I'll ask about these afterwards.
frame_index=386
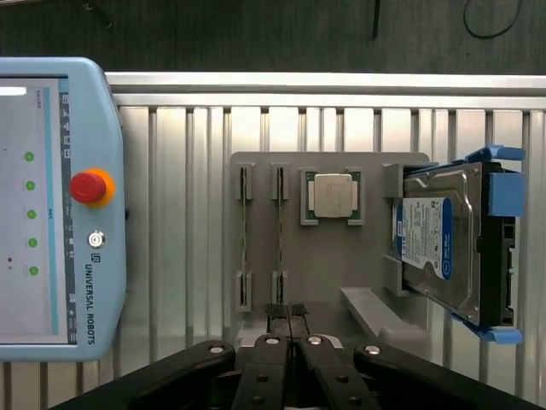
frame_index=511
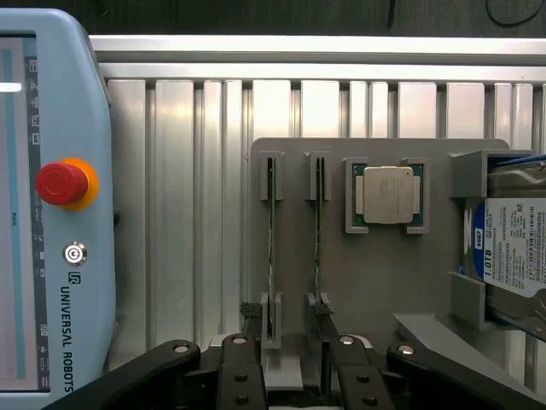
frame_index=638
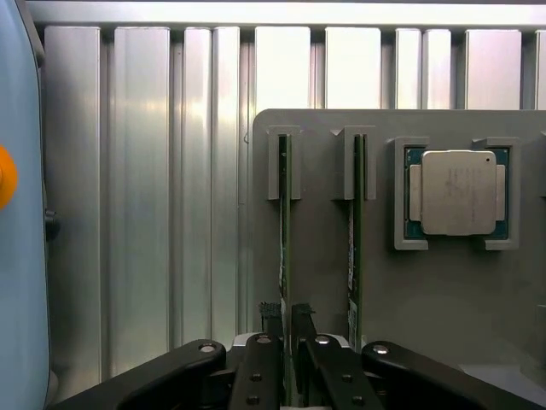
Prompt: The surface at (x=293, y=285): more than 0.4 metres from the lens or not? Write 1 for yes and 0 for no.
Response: 0

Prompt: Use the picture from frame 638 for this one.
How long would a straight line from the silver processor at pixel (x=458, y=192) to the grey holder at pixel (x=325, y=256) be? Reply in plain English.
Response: Roughly 0.075 metres in a straight line.

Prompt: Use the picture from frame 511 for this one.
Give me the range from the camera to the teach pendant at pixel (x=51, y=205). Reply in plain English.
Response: The depth is 0.238 metres.

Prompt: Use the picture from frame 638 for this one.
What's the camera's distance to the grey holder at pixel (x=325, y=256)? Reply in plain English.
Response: Somewhere near 0.183 metres.

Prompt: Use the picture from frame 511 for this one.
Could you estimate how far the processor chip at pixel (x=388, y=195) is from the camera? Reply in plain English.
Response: Maybe 0.254 metres.

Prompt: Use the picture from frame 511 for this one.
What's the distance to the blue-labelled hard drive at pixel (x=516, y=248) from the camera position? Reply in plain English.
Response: It's about 0.206 metres away.

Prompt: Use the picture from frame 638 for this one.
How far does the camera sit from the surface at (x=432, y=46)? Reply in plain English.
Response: I'd say 0.189 metres.

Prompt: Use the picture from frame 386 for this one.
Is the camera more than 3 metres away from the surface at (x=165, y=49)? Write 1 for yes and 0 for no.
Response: 0

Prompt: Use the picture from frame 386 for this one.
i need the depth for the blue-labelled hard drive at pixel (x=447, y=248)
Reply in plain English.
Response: About 0.237 metres from the camera.

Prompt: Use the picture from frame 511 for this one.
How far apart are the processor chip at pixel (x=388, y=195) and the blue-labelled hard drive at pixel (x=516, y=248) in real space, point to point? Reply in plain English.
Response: Just about 0.087 metres.

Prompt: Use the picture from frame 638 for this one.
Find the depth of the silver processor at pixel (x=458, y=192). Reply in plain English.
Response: It's roughly 0.168 metres from the lens.

